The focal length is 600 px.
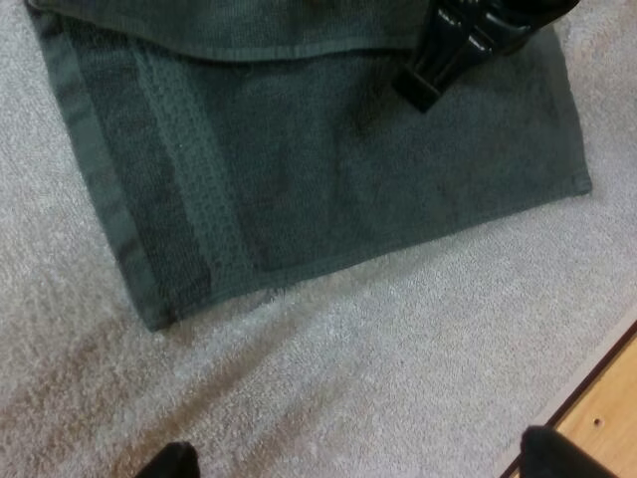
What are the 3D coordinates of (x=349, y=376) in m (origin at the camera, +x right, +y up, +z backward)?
(0.011, -0.069, -0.329)

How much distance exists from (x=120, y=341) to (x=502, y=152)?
0.768 feet

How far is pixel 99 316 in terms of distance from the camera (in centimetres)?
31.2

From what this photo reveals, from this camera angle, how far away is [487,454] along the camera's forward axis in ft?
1.112

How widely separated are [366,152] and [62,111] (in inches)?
6.35

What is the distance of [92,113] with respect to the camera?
31.9 cm

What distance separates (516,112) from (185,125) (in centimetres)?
18.8

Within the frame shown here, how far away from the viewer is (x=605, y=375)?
35.3cm

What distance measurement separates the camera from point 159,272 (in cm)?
31.6

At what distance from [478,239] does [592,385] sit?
10.8 cm

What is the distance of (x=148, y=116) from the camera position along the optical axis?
324mm

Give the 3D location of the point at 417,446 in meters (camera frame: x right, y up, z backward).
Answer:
(0.048, -0.108, -0.333)

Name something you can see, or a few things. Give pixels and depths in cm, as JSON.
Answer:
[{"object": "towel", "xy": [318, 169], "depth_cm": 33.4}]

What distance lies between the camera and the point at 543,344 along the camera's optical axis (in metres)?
0.347

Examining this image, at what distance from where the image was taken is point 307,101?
1.101 feet
